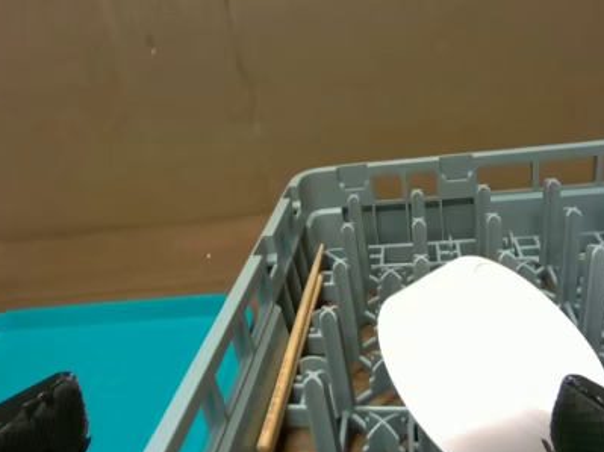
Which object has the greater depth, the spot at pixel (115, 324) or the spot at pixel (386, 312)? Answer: the spot at pixel (115, 324)
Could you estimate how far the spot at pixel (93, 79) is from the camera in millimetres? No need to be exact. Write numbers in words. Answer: five hundred ninety-six millimetres
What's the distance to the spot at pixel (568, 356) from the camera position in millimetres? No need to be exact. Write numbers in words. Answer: two hundred seven millimetres
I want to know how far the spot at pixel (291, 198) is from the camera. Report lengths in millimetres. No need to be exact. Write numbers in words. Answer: four hundred thirty-one millimetres
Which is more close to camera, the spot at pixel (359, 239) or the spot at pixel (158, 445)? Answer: the spot at pixel (158, 445)
